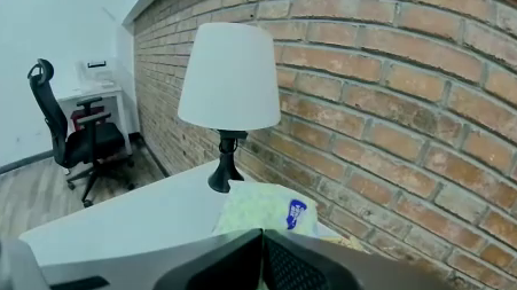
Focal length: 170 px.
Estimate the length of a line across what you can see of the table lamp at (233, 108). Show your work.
Real size ≈ 18.4 cm
Endpoints: (181, 97), (279, 118)
Size in the image = √((279 − 181)² + (118 − 97)²) = 100 px
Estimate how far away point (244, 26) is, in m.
0.239
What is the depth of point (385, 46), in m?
0.261
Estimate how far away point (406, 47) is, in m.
0.238
